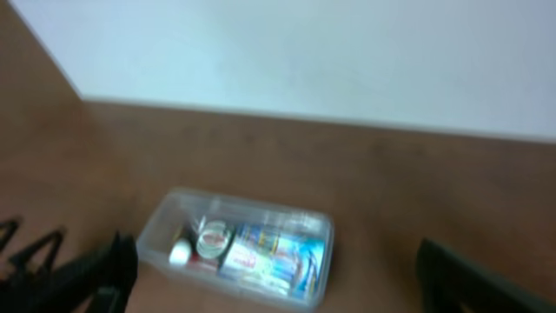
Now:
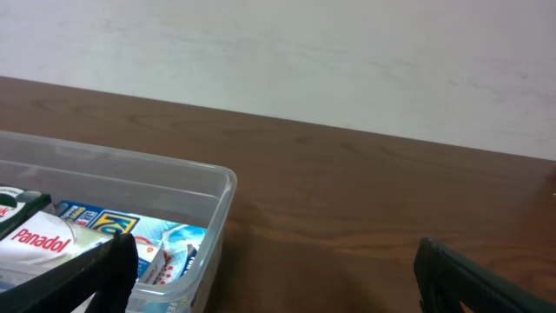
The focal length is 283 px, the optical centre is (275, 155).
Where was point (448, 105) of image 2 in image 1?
[521, 106]
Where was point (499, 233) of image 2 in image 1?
[536, 238]
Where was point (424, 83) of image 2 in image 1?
[494, 90]
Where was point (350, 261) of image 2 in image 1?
[406, 259]
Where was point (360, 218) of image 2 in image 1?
[418, 225]
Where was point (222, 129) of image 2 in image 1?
[313, 141]
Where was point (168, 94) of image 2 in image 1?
[266, 108]
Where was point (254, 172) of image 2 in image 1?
[340, 185]
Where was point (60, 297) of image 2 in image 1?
on the gripper
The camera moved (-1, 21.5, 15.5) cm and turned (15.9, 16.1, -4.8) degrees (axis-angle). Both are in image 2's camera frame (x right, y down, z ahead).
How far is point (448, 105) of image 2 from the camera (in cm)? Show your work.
Same point in image 1: (521, 106)
Lens distortion: small
Without the rotation = (521, 106) rotated by (-15.9, -16.1, 4.8) degrees = (406, 201)
Parallax in y = 201 − 105 = 96 px
Pixels from centre = 201 − 155 = 46 px
Depth = (focal length × move down − pixels from centre × move ahead) / parallax = (283 × 21.5 − 46 × 15.5) / 96 = (6084.5 − 713) / 96 = 5371.5 / 96 = 56.0 cm
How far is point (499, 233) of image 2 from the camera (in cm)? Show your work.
Same point in image 1: (536, 238)
Lens distortion: small
Without the rotation = (536, 238) rotated by (-15.9, -16.1, 4.8) degrees = (428, 325)
Parallax in y = 325 − 233 = 92 px
Pixels from centre = 325 − 155 = 170 px
Depth = (focal length × move down − pixels from centre × move ahead) / parallax = (283 × 21.5 − 170 × 15.5) / 92 = (6084.5 − 2635) / 92 = 3449.5 / 92 = 37.5 cm
